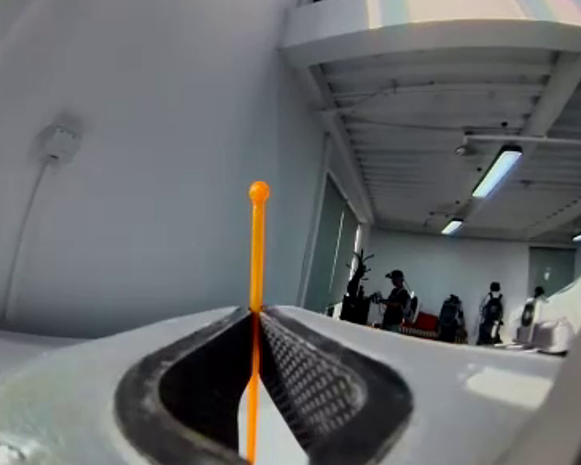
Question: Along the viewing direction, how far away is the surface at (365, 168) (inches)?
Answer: 130.5 in

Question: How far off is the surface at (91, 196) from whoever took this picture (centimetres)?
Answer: 54.9 cm

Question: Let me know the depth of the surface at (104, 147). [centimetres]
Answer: 54.9 cm

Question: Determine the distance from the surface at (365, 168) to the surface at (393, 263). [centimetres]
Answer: 256.1 cm

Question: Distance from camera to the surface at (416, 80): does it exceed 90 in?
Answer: No

